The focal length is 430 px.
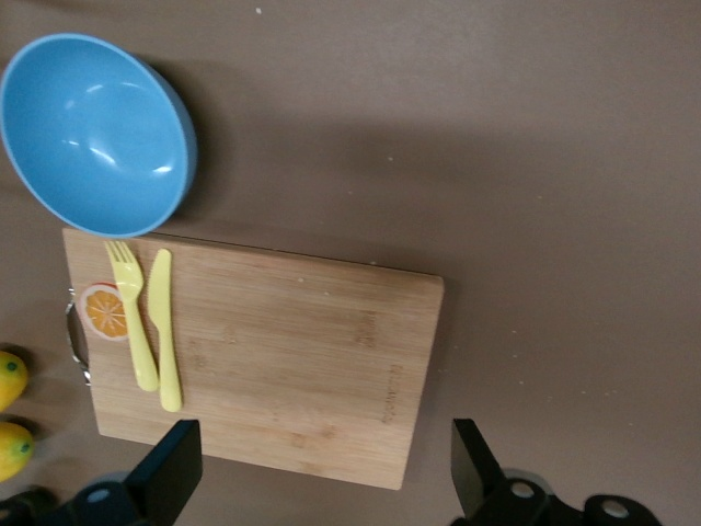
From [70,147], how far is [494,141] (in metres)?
0.318

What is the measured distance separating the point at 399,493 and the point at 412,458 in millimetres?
53

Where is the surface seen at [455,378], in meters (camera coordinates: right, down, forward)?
(0.093, 0.102, 0.389)

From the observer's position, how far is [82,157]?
1.065 ft

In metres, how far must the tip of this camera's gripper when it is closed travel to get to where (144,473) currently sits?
0.068

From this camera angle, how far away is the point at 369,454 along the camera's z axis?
0.417 meters

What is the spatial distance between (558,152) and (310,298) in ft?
0.724

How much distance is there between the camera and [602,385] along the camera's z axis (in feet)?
1.226

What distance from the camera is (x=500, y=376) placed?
1.257 feet

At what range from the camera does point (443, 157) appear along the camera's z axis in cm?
31.6

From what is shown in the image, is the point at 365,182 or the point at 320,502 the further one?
the point at 320,502

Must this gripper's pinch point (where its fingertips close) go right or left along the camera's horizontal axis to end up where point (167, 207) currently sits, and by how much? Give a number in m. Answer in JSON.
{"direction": "left", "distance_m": 0.127}

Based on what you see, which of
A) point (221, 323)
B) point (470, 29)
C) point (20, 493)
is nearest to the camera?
point (470, 29)

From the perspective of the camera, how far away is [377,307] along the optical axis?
1.161 feet

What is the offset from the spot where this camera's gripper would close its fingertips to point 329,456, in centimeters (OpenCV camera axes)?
(-1.5, 12.7, 26.1)

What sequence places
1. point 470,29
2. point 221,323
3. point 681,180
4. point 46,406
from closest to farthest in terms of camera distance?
point 470,29, point 681,180, point 221,323, point 46,406

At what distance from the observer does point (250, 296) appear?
365 mm

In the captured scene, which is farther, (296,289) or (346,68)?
(296,289)

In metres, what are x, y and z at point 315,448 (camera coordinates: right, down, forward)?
(-0.038, 0.181, 0.423)

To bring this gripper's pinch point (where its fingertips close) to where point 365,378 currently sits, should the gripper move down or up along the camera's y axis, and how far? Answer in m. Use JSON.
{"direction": "down", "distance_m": 0.037}

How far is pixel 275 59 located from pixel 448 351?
0.275 metres

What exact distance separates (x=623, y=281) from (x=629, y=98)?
0.138 m

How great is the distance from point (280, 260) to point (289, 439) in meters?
0.193

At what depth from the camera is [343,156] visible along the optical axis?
0.325 m

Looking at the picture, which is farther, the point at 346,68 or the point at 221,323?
the point at 221,323

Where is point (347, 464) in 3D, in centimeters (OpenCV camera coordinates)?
(-0.6, 19.7, 42.6)

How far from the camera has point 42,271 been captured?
399 mm
